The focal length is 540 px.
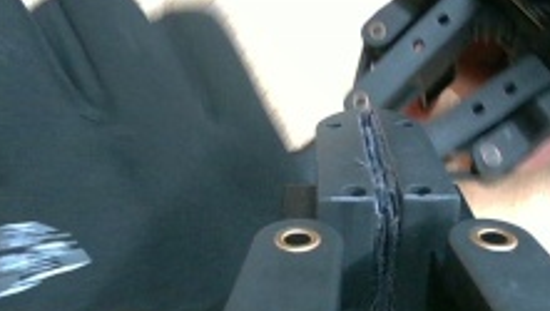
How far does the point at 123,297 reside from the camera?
14.7cm

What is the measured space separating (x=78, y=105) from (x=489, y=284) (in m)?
0.15

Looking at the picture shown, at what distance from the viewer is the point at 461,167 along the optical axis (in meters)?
0.15

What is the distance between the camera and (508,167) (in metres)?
0.14

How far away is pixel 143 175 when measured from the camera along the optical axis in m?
0.17

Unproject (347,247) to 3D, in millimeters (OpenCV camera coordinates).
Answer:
(12, 15, 85)

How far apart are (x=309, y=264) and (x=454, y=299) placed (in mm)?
21

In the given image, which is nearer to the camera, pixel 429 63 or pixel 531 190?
pixel 429 63

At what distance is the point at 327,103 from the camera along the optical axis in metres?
0.22

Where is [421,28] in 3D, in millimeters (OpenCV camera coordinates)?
(43, -37, 155)

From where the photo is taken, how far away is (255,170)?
185mm

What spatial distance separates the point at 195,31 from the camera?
0.687 feet

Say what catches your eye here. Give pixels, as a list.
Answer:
- glove (36, 195)

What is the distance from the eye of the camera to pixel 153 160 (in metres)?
0.18

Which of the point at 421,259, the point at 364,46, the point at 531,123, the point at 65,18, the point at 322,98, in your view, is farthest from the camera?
the point at 322,98

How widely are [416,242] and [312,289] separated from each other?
0.03 m

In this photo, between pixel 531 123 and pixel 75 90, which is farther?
pixel 75 90

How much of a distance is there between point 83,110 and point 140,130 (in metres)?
0.02
